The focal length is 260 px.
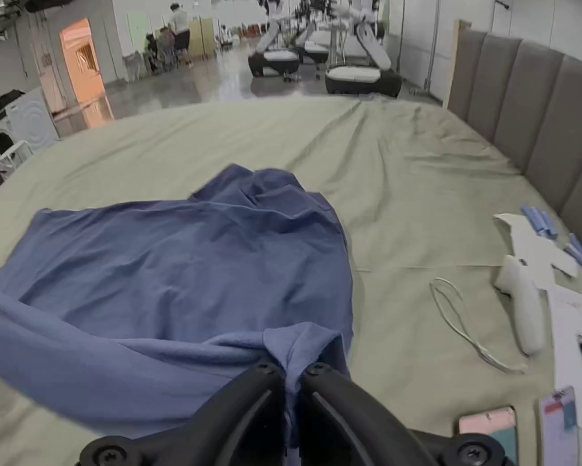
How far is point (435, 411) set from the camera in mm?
175

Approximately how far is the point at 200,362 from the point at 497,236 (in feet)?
1.461

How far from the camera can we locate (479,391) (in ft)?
0.589

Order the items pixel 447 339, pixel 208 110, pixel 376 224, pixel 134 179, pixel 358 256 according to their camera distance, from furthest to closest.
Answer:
pixel 208 110 > pixel 134 179 > pixel 376 224 > pixel 358 256 > pixel 447 339

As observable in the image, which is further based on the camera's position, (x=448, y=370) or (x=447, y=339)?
(x=447, y=339)

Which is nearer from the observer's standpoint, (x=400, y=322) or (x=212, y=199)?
(x=400, y=322)

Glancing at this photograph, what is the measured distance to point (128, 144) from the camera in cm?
62.9

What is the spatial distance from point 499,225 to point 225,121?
0.711 metres

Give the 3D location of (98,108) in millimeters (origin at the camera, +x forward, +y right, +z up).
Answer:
(3572, -3624, 2392)

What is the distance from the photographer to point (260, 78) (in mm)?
3272

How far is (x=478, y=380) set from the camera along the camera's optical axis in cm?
18.7

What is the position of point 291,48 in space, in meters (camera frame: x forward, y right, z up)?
(3.660, 0.013, 3.161)

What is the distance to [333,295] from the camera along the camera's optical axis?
260mm

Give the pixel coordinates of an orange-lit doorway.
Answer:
(81,59)

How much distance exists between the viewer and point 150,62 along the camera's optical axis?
5.216 meters

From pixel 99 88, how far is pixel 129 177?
26.415 feet

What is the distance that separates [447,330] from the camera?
0.232 meters

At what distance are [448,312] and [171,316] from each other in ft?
0.982
